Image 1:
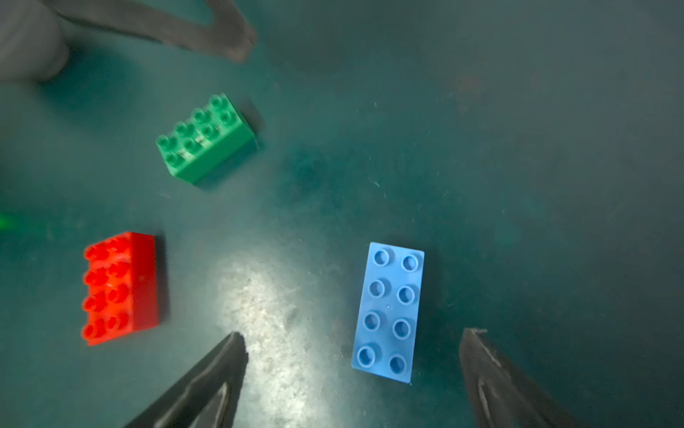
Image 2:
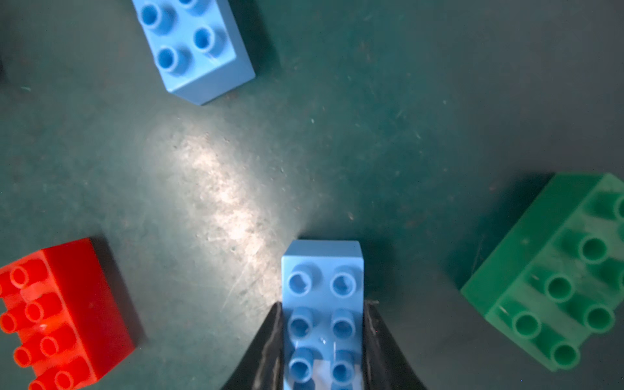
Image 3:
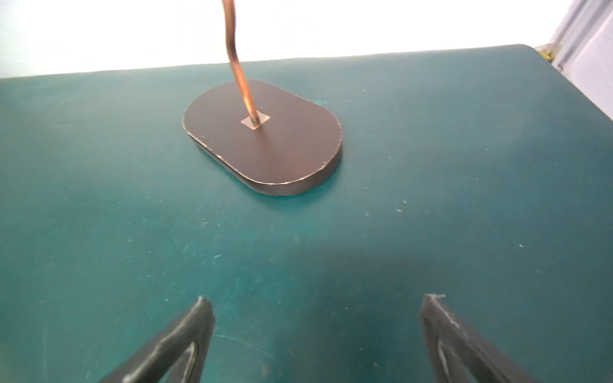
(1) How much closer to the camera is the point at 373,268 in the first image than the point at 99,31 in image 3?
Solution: 268 millimetres
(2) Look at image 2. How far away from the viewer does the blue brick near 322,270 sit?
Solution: about 85 millimetres
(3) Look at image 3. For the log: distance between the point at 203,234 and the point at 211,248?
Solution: about 18 millimetres
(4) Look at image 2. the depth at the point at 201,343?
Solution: about 120 millimetres
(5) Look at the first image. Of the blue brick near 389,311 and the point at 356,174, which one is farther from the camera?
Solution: the point at 356,174
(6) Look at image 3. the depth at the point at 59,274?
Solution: about 191 millimetres
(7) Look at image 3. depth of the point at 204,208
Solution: about 222 millimetres
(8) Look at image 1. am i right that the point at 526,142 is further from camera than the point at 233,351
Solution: yes
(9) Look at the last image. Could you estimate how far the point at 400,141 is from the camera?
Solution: about 252 millimetres
